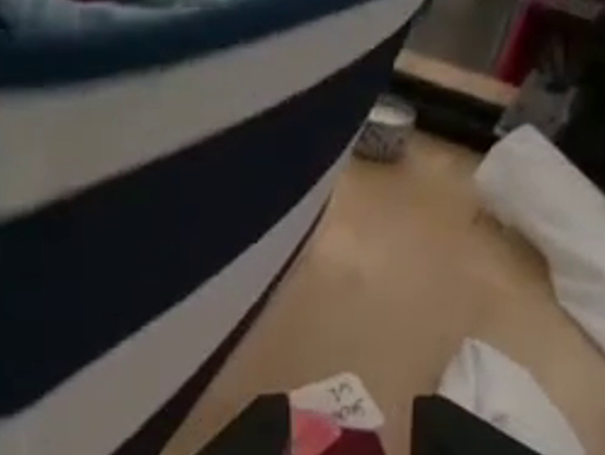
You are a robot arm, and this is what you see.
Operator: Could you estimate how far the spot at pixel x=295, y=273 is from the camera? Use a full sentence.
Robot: The spot at pixel x=295, y=273 sits 21 in from the camera.
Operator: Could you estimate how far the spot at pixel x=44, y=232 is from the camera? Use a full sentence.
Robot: The spot at pixel x=44, y=232 sits 6 in from the camera.
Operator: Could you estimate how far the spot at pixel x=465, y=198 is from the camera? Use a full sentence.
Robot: The spot at pixel x=465, y=198 sits 25 in from the camera.
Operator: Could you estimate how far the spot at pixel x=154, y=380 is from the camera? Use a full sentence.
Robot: The spot at pixel x=154, y=380 sits 10 in from the camera.
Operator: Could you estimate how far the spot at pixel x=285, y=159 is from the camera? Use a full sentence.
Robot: The spot at pixel x=285, y=159 sits 10 in from the camera.
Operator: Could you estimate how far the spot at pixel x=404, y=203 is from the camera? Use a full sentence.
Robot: The spot at pixel x=404, y=203 sits 24 in from the camera.
